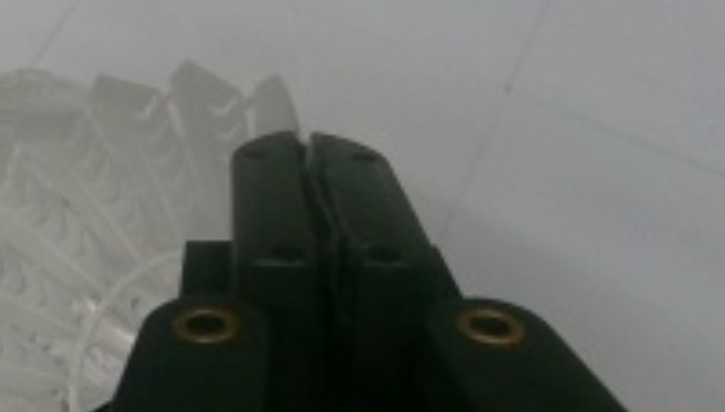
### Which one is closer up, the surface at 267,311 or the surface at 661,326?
The surface at 267,311

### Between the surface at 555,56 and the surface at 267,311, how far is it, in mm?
159 mm

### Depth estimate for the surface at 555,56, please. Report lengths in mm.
220 mm

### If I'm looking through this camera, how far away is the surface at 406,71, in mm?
215 mm

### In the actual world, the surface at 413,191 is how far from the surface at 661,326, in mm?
64 mm

